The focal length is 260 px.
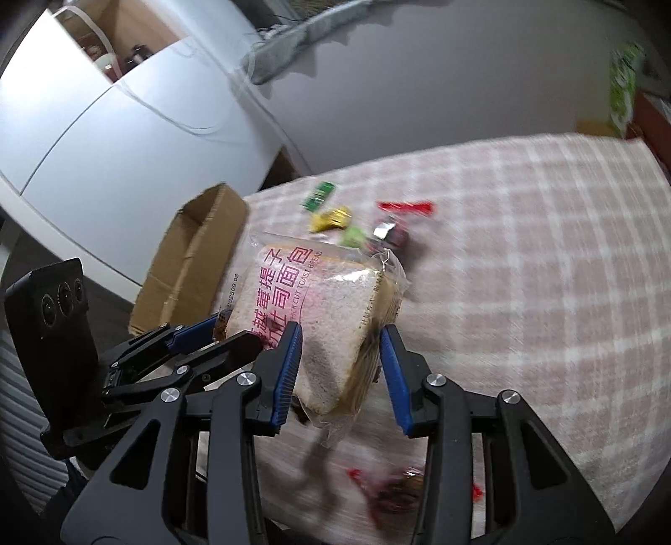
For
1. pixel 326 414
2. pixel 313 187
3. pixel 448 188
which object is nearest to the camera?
pixel 326 414

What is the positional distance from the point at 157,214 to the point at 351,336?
20.66 inches

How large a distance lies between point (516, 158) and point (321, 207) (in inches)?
9.22

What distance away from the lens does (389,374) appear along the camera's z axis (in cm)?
9.2

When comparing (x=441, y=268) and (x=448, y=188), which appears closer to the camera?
(x=441, y=268)

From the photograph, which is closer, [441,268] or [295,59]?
[441,268]

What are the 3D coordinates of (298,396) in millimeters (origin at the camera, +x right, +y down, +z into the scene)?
(-19, 64, 115)

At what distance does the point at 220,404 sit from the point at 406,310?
162mm

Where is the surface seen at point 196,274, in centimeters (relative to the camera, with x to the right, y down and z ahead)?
(-18.0, 1.1, 29.7)

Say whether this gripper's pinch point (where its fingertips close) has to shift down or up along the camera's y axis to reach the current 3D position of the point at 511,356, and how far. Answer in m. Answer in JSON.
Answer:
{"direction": "down", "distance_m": 0.025}

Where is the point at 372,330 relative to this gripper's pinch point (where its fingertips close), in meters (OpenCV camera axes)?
(0.014, -0.008, -0.017)

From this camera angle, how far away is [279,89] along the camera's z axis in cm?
61.0

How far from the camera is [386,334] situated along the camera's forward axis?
10.7 centimetres

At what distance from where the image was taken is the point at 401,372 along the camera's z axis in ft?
0.268

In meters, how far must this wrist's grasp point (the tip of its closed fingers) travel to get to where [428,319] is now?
0.087

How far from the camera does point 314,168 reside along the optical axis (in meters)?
0.890

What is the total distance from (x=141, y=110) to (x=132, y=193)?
20.3cm

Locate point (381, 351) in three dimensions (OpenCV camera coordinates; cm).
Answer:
(1.9, 3.7, 10.8)

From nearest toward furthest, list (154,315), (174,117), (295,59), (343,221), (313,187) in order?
(343,221) → (313,187) → (154,315) → (174,117) → (295,59)

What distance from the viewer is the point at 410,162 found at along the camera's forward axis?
27.4 cm

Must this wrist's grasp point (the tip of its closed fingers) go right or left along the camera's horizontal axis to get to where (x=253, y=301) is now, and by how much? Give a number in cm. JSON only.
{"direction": "left", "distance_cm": 5.0}

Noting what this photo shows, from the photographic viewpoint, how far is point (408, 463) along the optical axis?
0.439 ft

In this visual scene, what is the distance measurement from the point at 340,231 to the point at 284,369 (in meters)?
0.203

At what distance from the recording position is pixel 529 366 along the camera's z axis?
0.421 feet

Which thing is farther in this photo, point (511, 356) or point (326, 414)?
point (511, 356)

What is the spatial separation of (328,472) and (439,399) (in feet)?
0.497

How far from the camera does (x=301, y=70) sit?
0.547 m
